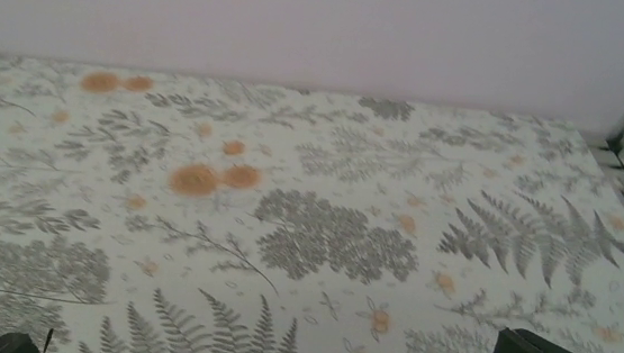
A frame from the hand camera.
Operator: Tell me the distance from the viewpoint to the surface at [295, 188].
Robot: About 41.1cm from the camera.
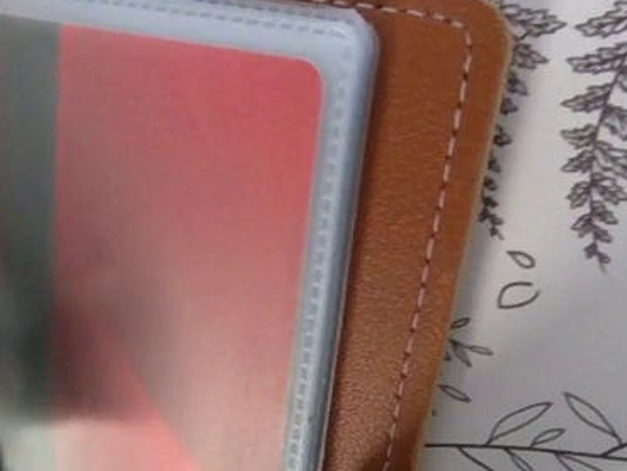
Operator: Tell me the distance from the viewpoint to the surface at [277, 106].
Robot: About 8.7cm from the camera.
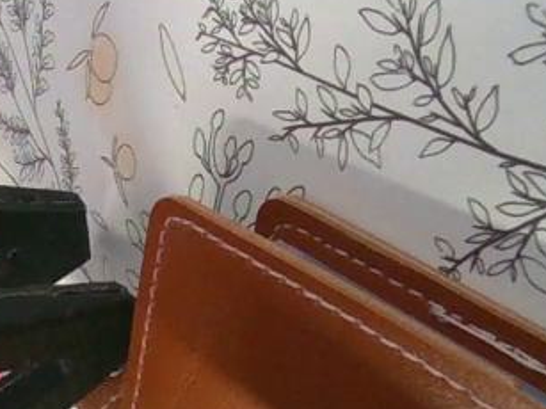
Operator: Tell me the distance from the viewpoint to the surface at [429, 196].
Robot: About 9.7cm from the camera.
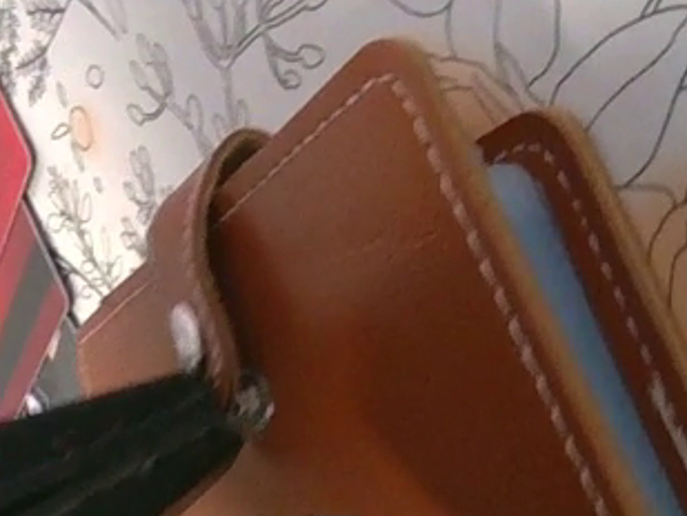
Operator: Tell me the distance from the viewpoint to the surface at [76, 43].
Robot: About 18.0cm from the camera.
